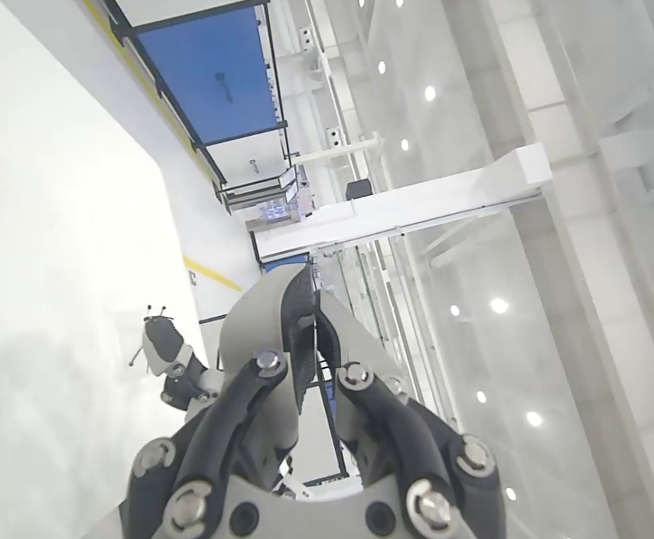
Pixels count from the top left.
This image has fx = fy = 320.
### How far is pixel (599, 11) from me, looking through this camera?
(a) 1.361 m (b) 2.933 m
(b) 2.933 m

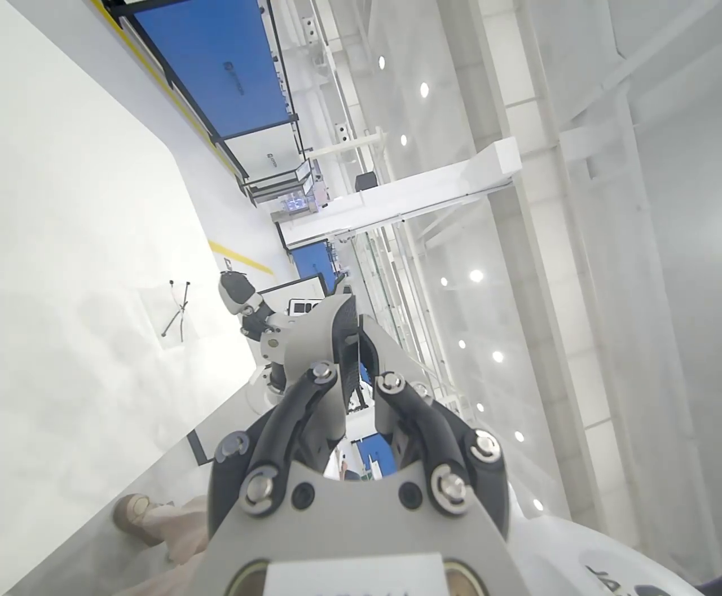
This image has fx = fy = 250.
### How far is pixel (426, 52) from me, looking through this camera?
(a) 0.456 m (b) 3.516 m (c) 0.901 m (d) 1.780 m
(b) 3.516 m

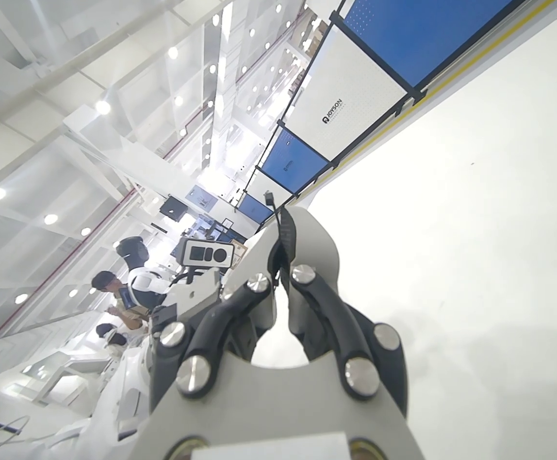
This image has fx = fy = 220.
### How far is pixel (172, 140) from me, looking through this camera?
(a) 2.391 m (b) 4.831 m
(b) 4.831 m

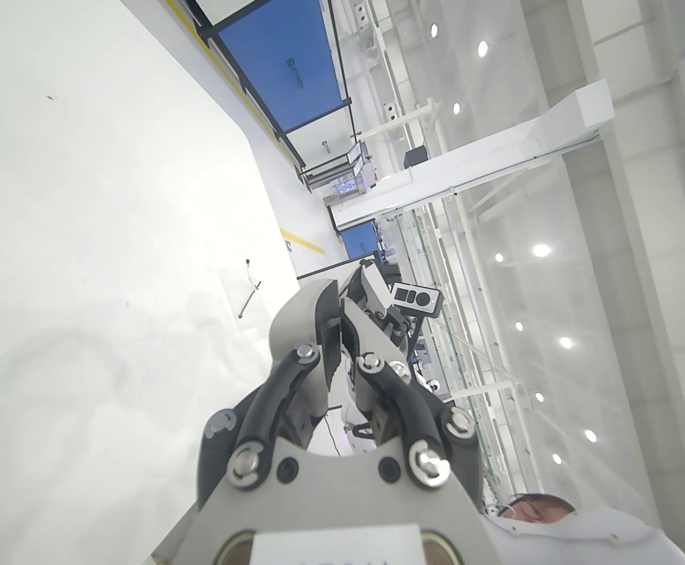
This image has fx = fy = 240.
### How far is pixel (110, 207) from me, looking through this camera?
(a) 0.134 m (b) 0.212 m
(b) 0.212 m

